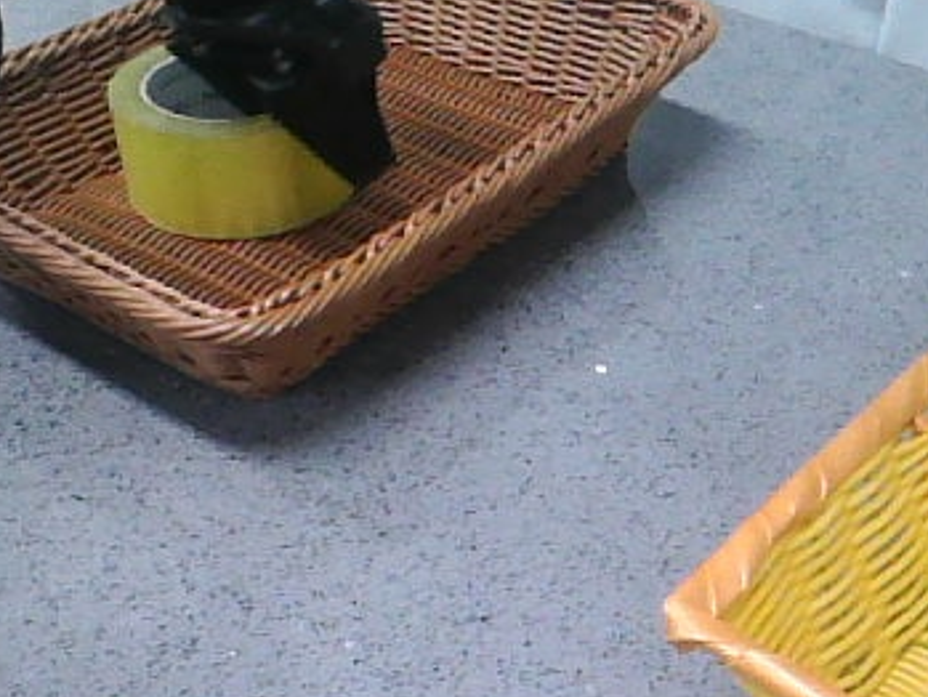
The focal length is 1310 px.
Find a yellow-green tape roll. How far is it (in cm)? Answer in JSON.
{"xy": [214, 171], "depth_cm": 56.1}
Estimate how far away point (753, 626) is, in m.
0.348
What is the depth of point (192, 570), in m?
0.458
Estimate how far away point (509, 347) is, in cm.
55.0
